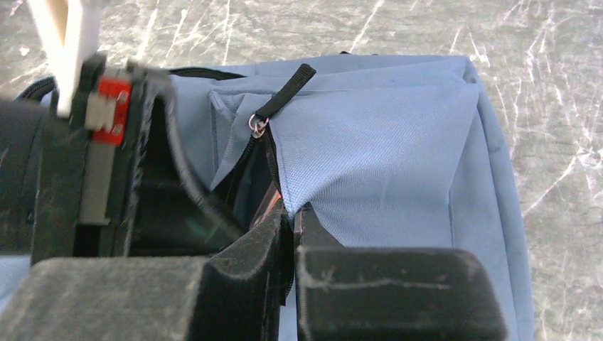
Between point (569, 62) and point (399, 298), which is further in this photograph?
point (569, 62)

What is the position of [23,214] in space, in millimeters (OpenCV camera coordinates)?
(-88, 14, 95)

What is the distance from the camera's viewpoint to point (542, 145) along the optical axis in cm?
35.6

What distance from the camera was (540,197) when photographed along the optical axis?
33.7cm

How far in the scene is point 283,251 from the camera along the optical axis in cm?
9.6

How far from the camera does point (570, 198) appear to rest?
33.7 centimetres

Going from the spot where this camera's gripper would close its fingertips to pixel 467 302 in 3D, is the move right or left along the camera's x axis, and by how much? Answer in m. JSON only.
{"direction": "right", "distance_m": 0.022}

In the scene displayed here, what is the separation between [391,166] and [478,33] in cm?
34.0

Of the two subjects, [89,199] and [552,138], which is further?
[552,138]

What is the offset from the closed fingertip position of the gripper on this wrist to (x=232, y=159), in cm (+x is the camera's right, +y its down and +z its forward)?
(-4.4, -2.5, 5.5)

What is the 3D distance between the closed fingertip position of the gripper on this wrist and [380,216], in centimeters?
6.1

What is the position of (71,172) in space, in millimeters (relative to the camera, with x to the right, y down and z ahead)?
(-68, 1, 89)

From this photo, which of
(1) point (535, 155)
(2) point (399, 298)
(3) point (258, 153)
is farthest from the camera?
(1) point (535, 155)

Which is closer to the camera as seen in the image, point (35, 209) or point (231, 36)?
point (35, 209)

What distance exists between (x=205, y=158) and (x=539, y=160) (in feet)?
1.192

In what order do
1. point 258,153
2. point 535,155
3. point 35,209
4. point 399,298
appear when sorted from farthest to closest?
point 535,155
point 258,153
point 35,209
point 399,298

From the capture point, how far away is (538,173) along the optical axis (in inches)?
13.59

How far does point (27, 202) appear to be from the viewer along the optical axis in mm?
94

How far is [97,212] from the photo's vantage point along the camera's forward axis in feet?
0.316

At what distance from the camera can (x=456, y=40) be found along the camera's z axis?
0.398 metres

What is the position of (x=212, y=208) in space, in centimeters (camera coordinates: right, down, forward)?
(-4.2, 1.8, 13.8)

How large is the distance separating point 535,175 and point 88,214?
1.346 ft

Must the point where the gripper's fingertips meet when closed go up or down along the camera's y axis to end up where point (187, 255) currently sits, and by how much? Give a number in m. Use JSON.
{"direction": "down", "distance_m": 0.020}

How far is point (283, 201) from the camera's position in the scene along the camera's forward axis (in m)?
0.138

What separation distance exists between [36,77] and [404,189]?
1.500 feet

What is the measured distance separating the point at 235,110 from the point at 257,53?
0.211m

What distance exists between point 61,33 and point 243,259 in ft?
0.251
